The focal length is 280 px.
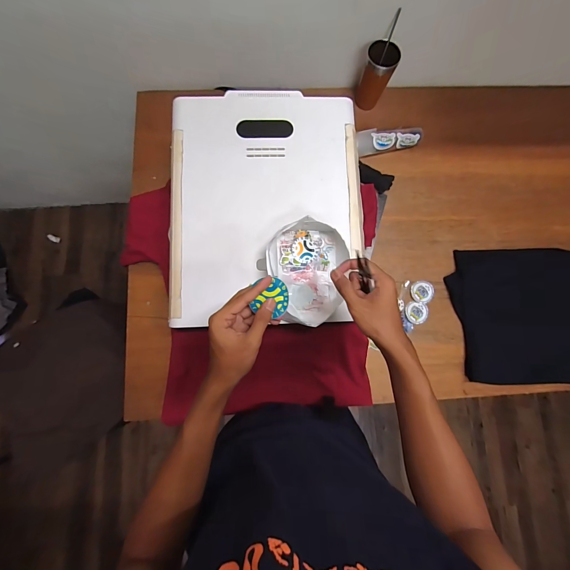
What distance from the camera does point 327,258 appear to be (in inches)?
22.82

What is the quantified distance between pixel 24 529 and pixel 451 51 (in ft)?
9.699

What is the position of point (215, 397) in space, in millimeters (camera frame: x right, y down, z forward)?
(-89, 145, 365)

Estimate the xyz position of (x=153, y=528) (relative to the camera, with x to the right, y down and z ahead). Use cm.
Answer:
(-15.9, 29.4, 34.1)

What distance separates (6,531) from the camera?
1.324m

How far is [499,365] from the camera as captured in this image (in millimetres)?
754

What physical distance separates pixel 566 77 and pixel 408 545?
170.7 centimetres

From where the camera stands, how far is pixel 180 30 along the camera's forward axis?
0.814 meters

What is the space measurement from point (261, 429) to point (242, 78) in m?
1.001

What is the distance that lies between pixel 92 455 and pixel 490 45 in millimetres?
2520

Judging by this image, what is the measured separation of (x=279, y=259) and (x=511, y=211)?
2.322 ft

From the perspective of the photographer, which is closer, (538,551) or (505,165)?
(505,165)

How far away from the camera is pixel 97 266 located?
1568 millimetres

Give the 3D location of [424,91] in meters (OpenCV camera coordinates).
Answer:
(0.412, -0.571, 0.834)

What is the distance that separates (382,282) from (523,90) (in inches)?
39.14

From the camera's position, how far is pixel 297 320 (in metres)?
0.513

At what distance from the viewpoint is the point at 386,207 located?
798 millimetres

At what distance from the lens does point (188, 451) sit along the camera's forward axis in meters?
0.361

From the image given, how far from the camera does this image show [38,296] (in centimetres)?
148.1

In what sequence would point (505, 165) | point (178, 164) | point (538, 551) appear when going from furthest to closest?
point (538, 551)
point (505, 165)
point (178, 164)

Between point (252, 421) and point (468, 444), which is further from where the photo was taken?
point (468, 444)

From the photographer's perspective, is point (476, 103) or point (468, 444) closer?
point (476, 103)

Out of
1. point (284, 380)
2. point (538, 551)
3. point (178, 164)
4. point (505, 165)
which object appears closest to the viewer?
point (178, 164)
